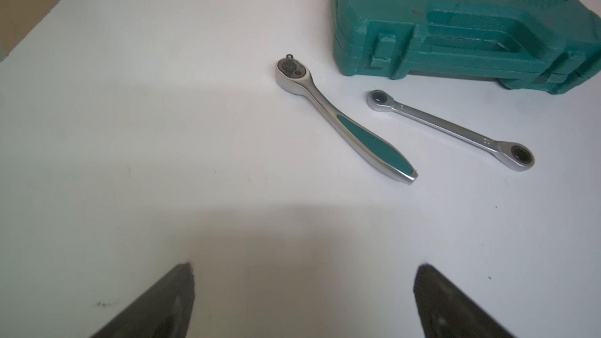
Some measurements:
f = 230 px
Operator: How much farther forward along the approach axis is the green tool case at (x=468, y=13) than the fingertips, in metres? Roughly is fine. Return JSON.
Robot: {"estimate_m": 0.18}
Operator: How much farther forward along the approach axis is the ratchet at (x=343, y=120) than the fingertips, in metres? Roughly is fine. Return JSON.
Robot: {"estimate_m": 0.12}
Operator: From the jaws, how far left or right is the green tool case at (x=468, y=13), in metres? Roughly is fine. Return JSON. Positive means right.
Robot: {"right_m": 0.15}
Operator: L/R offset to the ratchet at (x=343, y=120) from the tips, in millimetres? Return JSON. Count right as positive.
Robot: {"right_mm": 33}
